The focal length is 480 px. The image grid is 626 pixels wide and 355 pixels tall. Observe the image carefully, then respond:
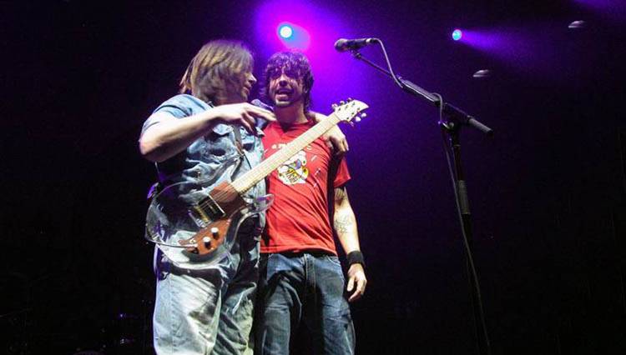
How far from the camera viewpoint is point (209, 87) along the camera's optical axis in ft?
6.98

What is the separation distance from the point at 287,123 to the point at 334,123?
28 centimetres

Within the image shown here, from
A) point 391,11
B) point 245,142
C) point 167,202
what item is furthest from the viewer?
point 391,11

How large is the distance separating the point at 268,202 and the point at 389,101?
3.32 metres

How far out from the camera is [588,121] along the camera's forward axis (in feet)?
15.8

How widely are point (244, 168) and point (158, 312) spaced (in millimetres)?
653

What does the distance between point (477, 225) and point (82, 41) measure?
4.25 metres

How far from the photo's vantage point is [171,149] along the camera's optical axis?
1.68 meters

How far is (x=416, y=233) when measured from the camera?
5016mm

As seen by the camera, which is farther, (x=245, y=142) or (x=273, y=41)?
(x=273, y=41)

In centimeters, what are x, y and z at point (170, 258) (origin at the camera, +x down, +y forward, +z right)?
(28, 167, -50)

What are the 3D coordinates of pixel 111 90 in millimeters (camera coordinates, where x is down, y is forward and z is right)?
(-861, 4738, -1990)

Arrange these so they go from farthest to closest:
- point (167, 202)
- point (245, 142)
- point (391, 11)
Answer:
1. point (391, 11)
2. point (245, 142)
3. point (167, 202)

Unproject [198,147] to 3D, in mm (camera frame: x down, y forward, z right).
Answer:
(-119, 1869, -447)

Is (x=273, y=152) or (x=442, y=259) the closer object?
(x=273, y=152)

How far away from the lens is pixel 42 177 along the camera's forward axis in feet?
15.6

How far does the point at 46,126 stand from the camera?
477cm

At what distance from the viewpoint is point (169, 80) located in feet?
15.6

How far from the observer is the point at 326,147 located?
2.54 m

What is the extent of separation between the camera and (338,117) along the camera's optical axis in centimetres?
246

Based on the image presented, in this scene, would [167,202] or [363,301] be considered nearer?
[167,202]

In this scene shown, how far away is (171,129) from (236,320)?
2.52 ft

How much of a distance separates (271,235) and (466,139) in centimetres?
358
